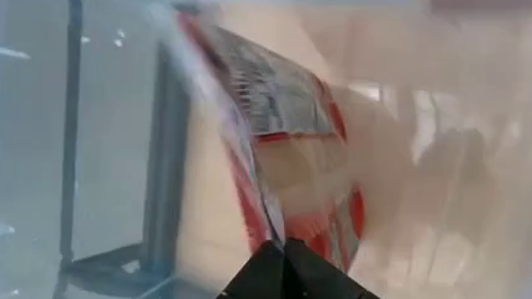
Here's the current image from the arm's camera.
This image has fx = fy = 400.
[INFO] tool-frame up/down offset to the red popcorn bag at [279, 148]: 1.1 in up
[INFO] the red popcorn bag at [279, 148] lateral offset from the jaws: 0.1 in to the left
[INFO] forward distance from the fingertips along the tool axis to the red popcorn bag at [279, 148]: 0.6 in
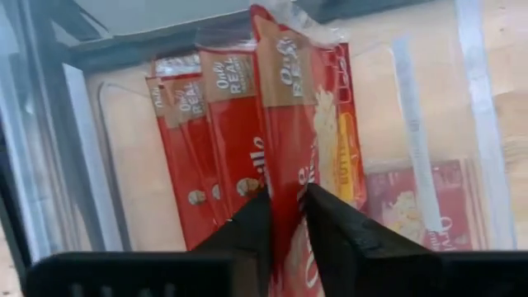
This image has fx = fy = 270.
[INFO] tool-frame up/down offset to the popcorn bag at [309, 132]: 1.1 in up
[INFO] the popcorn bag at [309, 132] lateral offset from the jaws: 0.3 in to the right
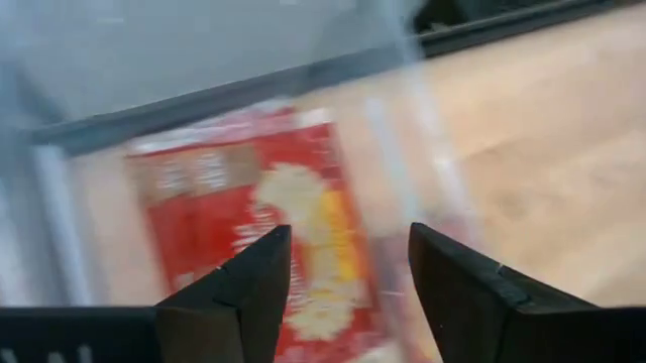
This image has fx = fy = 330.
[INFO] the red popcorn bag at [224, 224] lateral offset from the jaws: 3.0 in to the left
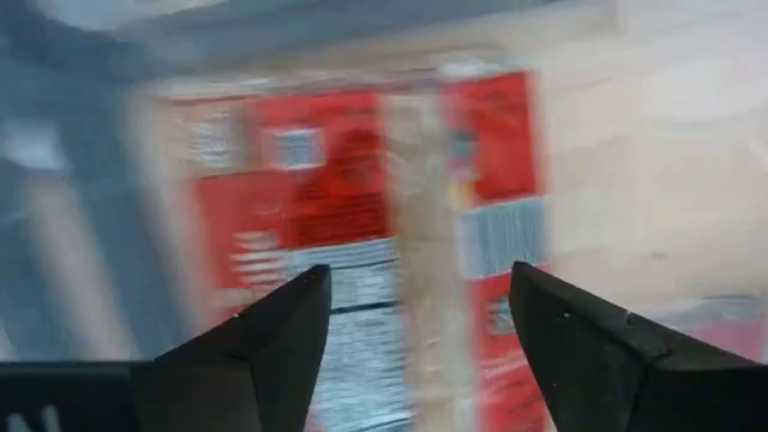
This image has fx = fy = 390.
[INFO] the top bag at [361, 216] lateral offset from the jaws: 0.8 in to the left
